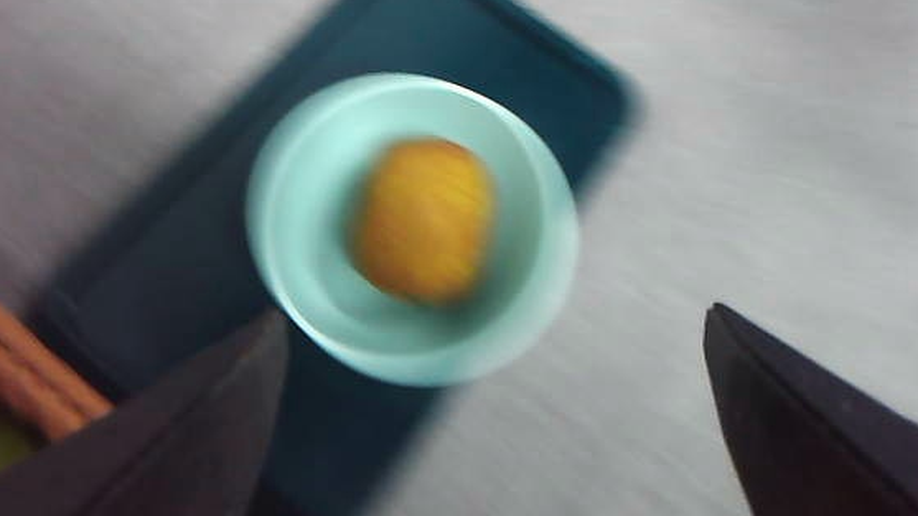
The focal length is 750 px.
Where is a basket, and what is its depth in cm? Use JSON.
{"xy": [9, 363], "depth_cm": 24.9}
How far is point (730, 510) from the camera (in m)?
0.323
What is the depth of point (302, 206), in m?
0.316
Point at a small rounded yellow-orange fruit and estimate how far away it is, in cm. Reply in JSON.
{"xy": [422, 220], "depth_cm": 30.6}
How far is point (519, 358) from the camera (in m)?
0.337
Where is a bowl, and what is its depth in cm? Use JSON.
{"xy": [297, 192], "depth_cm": 31.2}
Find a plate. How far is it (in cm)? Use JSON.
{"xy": [330, 231], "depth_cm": 33.2}
